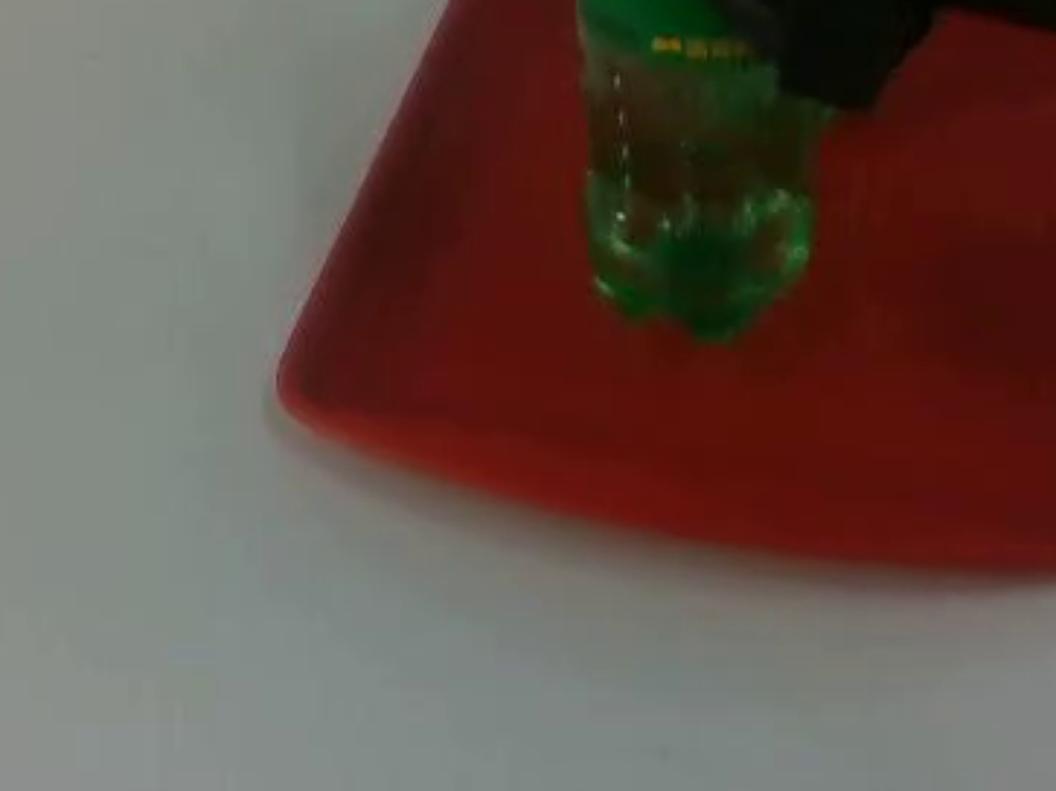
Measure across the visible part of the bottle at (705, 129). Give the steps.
True span ≈ 6.1 cm
Endpoints: (589, 133), (827, 125)
Span in pixels = √((827 − 589)² + (133 − 125)²) = 238 px
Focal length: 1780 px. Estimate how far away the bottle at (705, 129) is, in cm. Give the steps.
Depth = focal length × true span ÷ span in pixels = 1780 × 6.1 ÷ 238 = 45.6 cm
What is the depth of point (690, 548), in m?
0.499
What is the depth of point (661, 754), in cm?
45.6
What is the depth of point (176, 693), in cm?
47.3
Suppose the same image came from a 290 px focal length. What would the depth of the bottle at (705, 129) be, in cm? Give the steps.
Depth = focal length × true span ÷ span in pixels = 290 × 6.1 ÷ 238 = 7.4 cm
